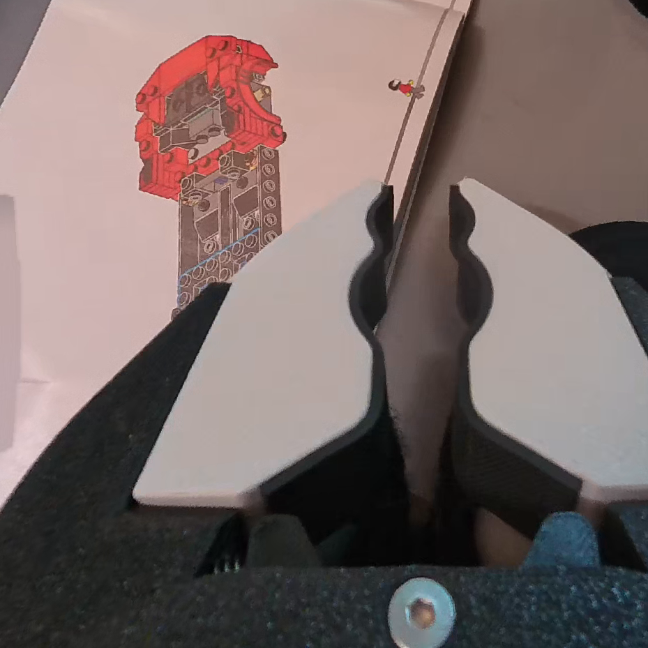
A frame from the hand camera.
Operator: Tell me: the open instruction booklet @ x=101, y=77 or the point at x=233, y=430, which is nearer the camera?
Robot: the point at x=233, y=430
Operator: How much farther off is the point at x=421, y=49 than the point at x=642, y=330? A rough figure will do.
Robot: 0.08 metres
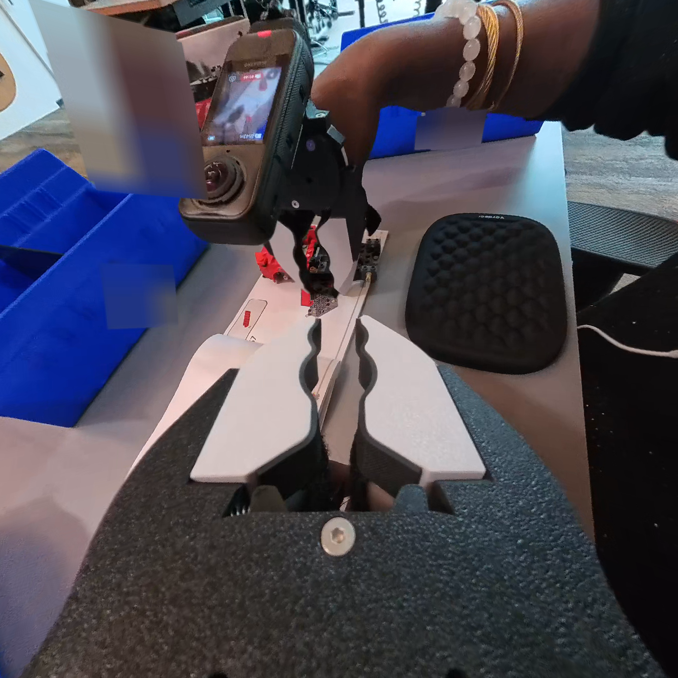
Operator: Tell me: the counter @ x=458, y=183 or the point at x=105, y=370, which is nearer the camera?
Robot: the point at x=105, y=370
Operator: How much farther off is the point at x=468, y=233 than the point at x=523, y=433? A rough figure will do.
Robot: 0.09 metres
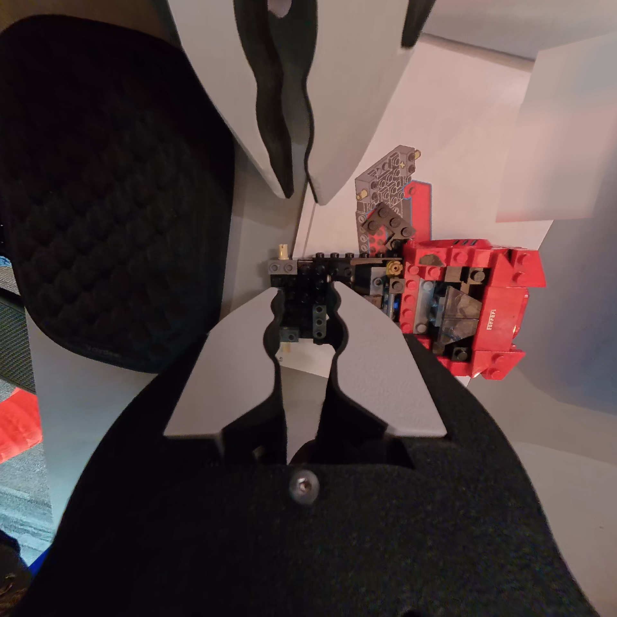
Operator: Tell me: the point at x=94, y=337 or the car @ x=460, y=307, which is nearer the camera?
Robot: the car @ x=460, y=307
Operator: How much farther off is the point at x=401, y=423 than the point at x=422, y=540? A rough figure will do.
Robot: 0.02 metres
